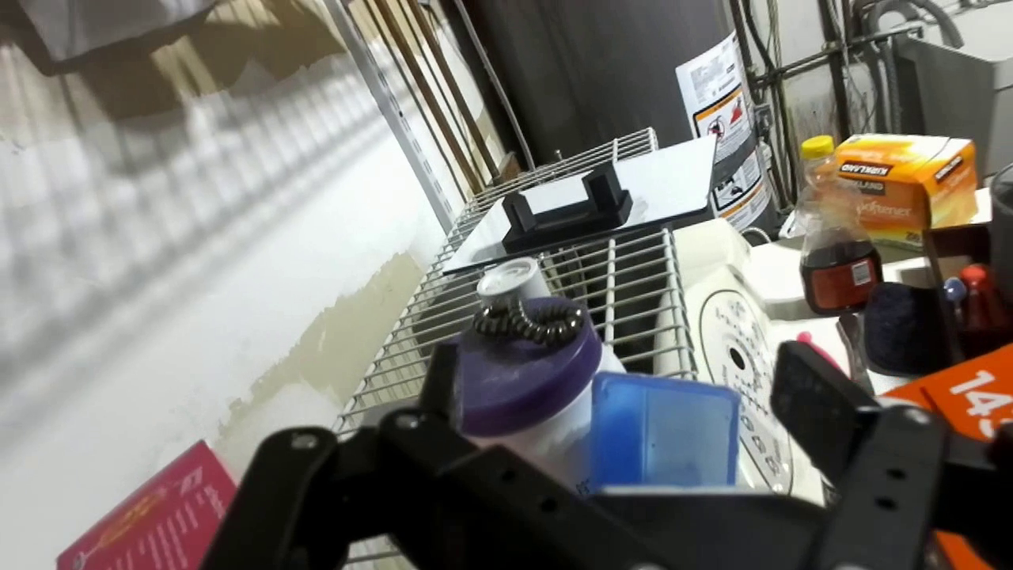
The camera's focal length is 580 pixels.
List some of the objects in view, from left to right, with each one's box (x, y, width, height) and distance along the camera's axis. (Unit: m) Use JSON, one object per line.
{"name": "red card", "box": [57, 441, 179, 129], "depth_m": 0.211}
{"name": "white tub purple lid", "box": [455, 297, 147, 140], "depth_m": 0.267}
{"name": "gray water heater", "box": [465, 0, 311, 230], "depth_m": 1.137}
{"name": "blue plastic container", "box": [591, 372, 149, 118], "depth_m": 0.251}
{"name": "plastic bottle yellow cap", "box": [801, 135, 34, 26], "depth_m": 0.726}
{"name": "orange Kirkland box", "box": [836, 134, 142, 115], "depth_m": 0.802}
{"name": "orange Kirkland box", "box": [886, 345, 127, 225], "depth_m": 0.284}

